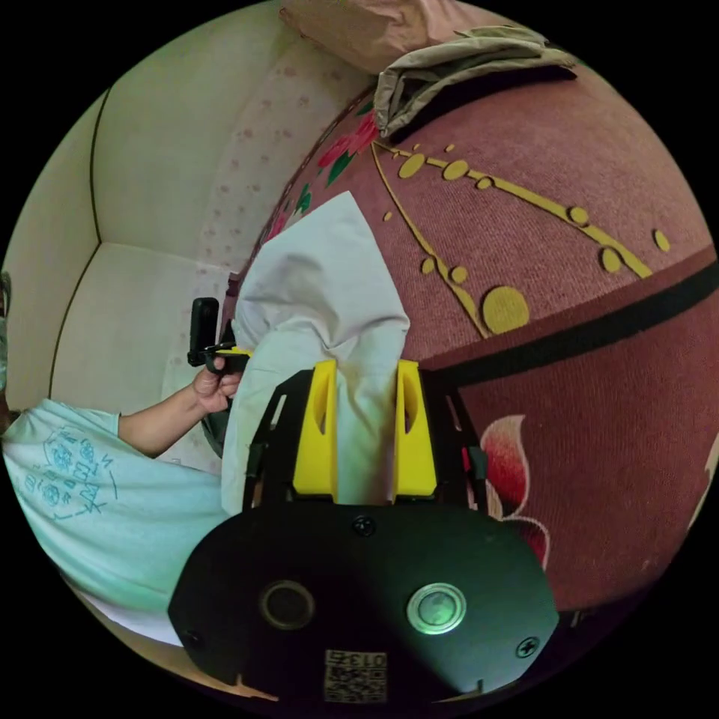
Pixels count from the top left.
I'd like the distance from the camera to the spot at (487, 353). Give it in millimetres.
~169 millimetres.

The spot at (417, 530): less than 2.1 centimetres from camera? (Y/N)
N.

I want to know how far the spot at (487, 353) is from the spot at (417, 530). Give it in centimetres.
~17.0 centimetres.

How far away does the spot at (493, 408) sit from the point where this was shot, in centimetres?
~15.9 centimetres.

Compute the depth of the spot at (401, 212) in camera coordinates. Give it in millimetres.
~282 millimetres.

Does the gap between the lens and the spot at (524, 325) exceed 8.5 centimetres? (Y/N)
Y.

